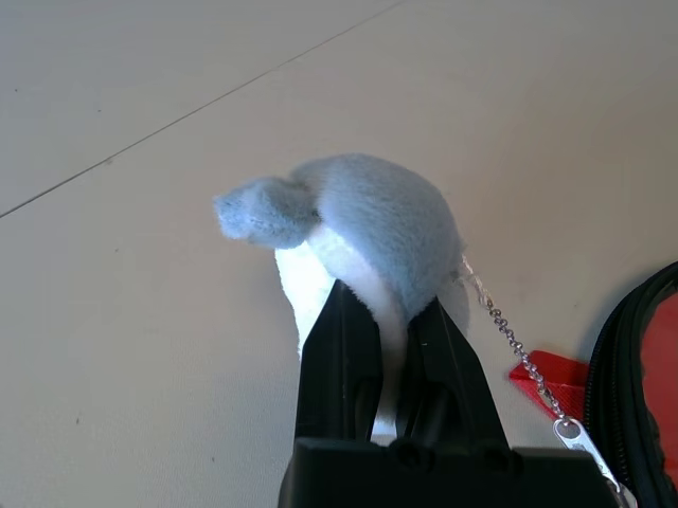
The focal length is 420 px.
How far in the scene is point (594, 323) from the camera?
7.66 inches

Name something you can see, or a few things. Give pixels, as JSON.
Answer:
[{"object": "thin chain", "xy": [510, 336]}, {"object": "grey plush charm", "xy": [371, 217]}]
